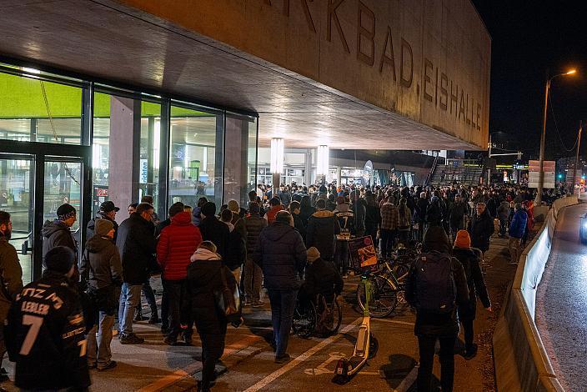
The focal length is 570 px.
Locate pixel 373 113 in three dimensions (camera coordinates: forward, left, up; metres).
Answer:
(14.88, -2.08, 2.15)

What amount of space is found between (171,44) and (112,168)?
5.72 m

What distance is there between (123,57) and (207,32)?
2.13 meters

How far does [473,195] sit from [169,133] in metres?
20.0

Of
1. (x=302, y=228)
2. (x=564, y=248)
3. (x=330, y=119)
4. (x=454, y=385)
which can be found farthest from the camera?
(x=564, y=248)

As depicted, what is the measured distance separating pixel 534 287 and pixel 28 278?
1097 centimetres

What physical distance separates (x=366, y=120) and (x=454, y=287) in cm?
1103

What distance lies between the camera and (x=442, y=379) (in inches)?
245

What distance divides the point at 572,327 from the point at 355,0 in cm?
789

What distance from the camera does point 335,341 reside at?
860 cm

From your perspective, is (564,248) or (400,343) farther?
(564,248)

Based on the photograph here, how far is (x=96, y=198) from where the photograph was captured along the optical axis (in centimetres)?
1144

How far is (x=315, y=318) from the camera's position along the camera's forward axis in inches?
340

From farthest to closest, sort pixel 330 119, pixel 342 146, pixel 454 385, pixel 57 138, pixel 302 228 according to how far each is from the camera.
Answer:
pixel 342 146
pixel 330 119
pixel 302 228
pixel 57 138
pixel 454 385

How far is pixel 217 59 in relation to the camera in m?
8.77

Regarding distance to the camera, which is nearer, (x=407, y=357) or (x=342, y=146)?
(x=407, y=357)

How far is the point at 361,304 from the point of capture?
10062 mm

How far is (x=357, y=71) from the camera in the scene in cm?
1238

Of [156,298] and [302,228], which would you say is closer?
[156,298]

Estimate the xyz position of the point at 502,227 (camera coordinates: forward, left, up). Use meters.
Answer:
(26.47, -9.63, -1.44)

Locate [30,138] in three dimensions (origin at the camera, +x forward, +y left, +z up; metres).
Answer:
(9.75, 4.47, 0.98)

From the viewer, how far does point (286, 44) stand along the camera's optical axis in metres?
9.30

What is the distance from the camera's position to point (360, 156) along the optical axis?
141 ft
